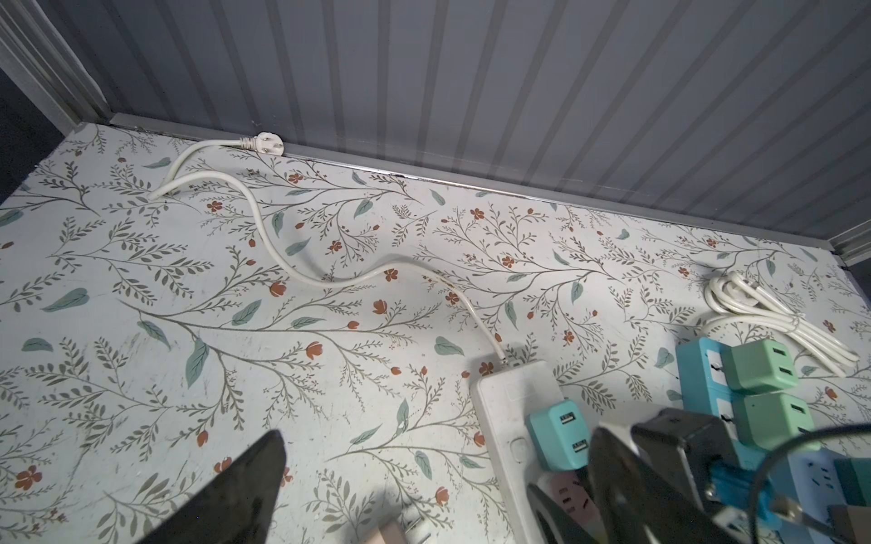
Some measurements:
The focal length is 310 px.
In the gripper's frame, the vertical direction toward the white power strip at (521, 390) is down.
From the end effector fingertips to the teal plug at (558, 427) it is 16.7 centimetres.
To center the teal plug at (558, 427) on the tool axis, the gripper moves 9.1 centimetres to the right and 10.8 centimetres down.
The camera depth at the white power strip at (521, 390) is 27.9 centimetres.
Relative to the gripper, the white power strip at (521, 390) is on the right.
